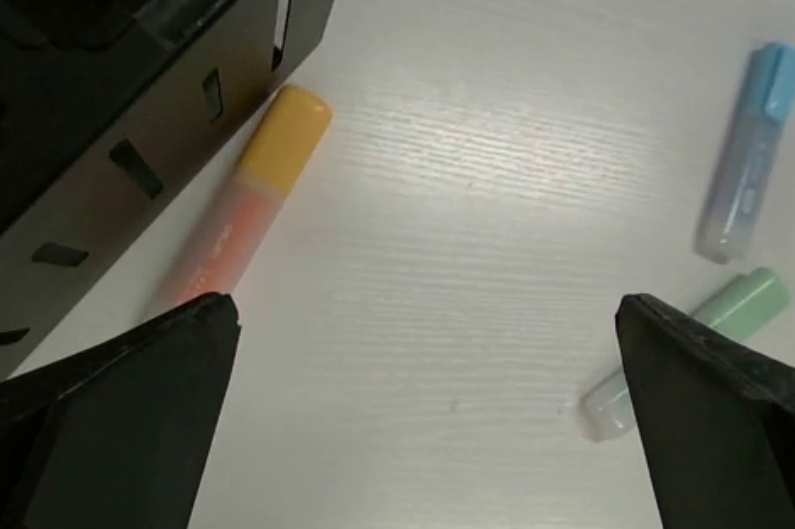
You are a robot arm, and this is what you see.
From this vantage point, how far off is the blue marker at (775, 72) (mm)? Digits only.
337

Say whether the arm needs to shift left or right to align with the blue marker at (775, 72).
right

